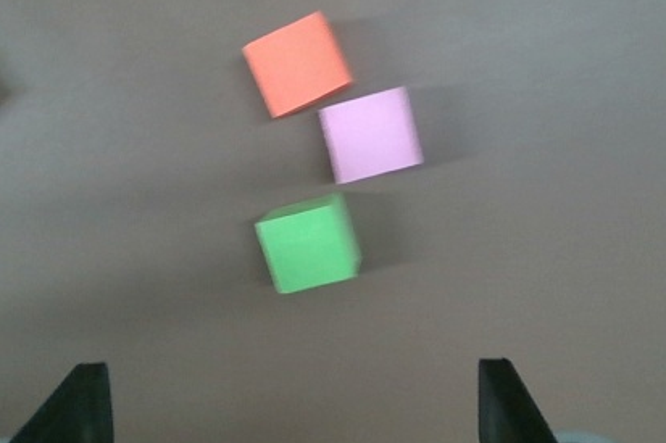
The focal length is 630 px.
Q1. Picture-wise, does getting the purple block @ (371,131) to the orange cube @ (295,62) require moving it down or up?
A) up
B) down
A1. A

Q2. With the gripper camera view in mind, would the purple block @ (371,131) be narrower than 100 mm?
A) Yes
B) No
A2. A

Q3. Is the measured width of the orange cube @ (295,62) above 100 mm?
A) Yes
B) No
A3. B

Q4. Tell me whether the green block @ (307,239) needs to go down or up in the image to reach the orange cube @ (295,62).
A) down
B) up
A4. B

